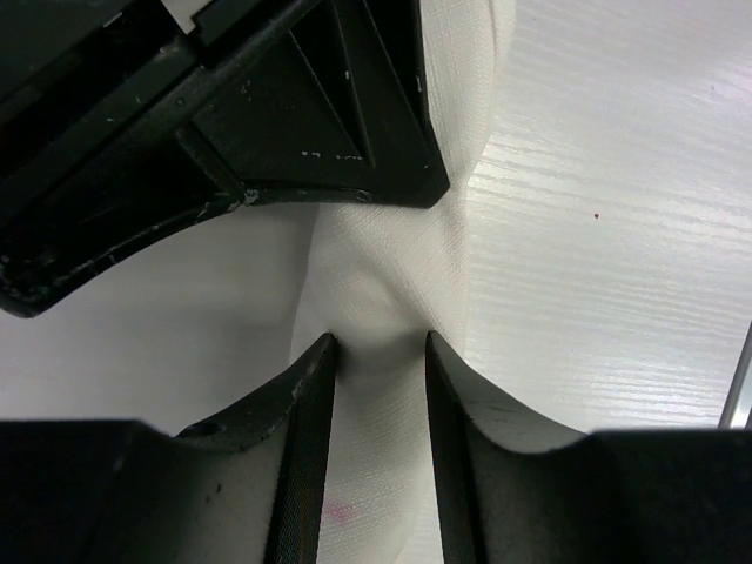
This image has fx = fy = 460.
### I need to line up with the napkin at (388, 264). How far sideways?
0.4cm to the right.

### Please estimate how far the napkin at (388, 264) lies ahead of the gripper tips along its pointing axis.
2.0cm.

